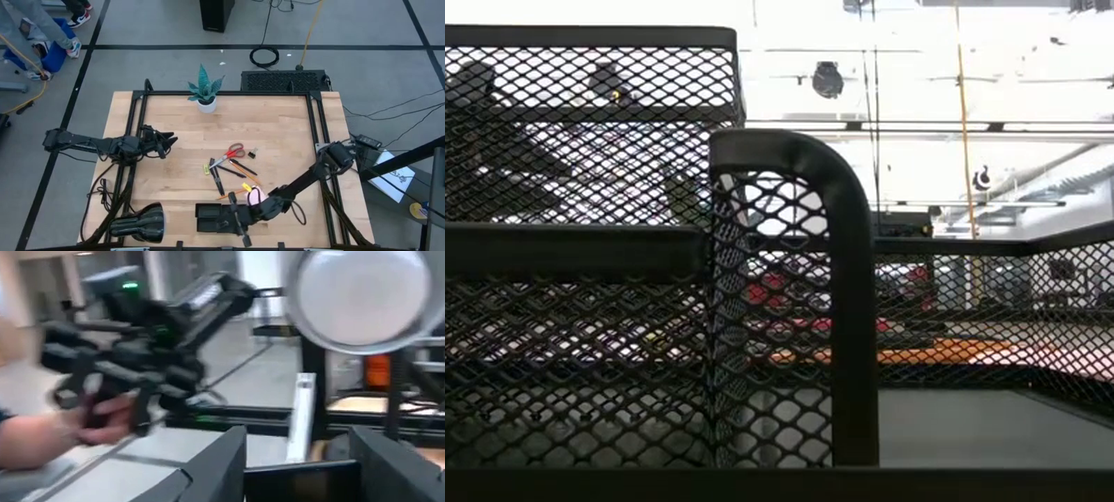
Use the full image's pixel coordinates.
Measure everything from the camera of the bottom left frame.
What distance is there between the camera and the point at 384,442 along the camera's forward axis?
0.279ft

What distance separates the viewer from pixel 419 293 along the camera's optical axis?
23.2cm

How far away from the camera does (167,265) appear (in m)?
5.057

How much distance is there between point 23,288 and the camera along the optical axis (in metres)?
5.194

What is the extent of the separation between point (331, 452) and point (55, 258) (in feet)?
18.483

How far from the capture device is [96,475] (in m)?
2.167

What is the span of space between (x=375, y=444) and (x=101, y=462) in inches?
96.54

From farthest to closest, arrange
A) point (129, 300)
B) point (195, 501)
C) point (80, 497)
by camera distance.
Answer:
point (80, 497) > point (129, 300) > point (195, 501)

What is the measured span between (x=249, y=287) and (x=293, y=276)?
1.656 ft

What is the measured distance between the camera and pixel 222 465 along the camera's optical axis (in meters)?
0.076

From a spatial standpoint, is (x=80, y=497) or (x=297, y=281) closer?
(x=297, y=281)

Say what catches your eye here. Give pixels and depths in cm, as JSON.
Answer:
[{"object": "small black clip", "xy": [299, 496], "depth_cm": 9.3}]

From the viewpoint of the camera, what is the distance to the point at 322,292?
24.6 centimetres

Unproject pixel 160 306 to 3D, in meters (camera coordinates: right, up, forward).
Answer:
(-0.094, 0.108, 0.550)

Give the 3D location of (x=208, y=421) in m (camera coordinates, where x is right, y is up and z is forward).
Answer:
(-0.022, -0.077, 0.598)

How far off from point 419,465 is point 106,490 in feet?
6.982

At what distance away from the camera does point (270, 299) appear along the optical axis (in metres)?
4.880

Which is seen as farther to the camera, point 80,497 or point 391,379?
point 80,497
